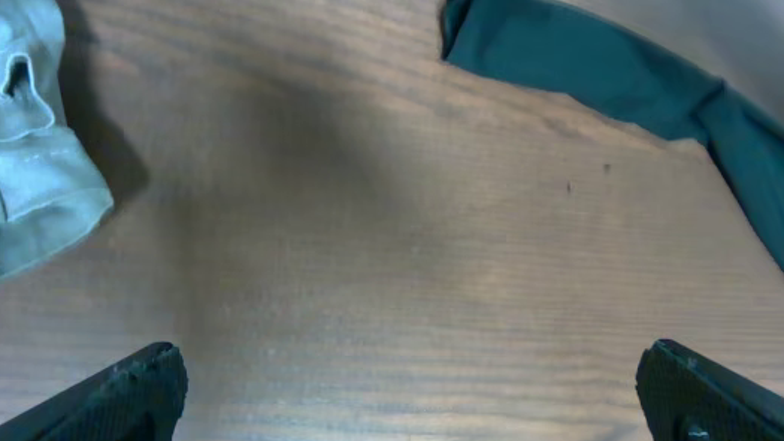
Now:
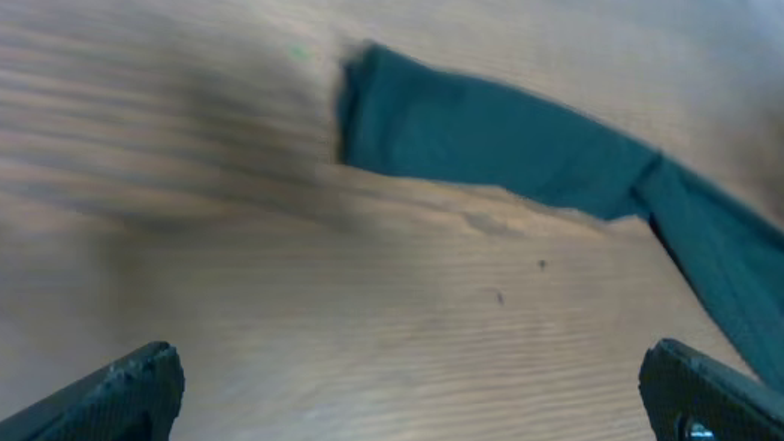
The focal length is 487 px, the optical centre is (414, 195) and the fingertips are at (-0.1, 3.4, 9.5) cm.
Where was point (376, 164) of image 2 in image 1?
[471, 65]
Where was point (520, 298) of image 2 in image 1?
[586, 190]
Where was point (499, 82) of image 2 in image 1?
[580, 11]
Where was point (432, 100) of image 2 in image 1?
[523, 19]
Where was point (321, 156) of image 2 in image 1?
[426, 53]
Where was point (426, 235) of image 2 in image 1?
[510, 128]
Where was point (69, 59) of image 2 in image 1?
out of view
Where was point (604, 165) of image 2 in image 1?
[667, 89]
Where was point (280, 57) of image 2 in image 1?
out of view
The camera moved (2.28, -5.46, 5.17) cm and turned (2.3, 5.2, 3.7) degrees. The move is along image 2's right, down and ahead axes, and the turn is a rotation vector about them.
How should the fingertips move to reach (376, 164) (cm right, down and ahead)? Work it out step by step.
In image 1: (471, 65)
Lens distortion: small
Corrected for the turn = (471, 65) rotated by (-2.3, -5.2, -3.7) degrees = (418, 84)
Disparity in y = 84 − 164 = -80 px
Pixels from centre = 84 − 195 = -111 px
Depth = (focal length × move down − pixels from centre × move ahead) / disparity = (487 × (-5.46) − (-111) × 5.17) / (-80) = (-2659.02 − (-573.87)) / (-80) = -2085.15 / (-80) = 26.1 cm
Right of the camera = (x − centre x) × depth / focal length = (376 − 414) × 26.1 / 487 = -2.0 cm
Down from the camera = (y − centre y) × depth / focal length = (164 − 195) × 26.1 / 487 = -1.7 cm
Offset = (right, down, depth) − fingertips = (-2.0, -1.7, 26.1) − (-0.1, 3.4, 9.5) = (-1.9, -5.1, 16.6) cm
Would closing now pinch that exact spot? no
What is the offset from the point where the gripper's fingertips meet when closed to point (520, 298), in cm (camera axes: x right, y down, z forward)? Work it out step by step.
In image 1: (586, 190)
Lens distortion: small
Corrected for the turn = (586, 190) rotated by (-2.3, -5.2, -3.7) degrees = (538, 200)
Disparity in y = 200 − 298 = -98 px
Pixels from centre = 200 − 195 = 5 px
Depth = (focal length × move down − pixels from centre × move ahead) / disparity = (487 × (-5.46) − 5 × 5.17) / (-98) = (-2659.02 − 25.85) / (-98) = -2684.87 / (-98) = 27.4 cm
Right of the camera = (x − centre x) × depth / focal length = (520 − 414) × 27.4 / 487 = 6.0 cm
Down from the camera = (y − centre y) × depth / focal length = (298 − 195) × 27.4 / 487 = 5.8 cm
Offset = (right, down, depth) − fingertips = (6.0, 5.8, 27.4) − (-0.1, 3.4, 9.5) = (6.1, 2.4, 17.9) cm
Would closing now pinch that exact spot? no
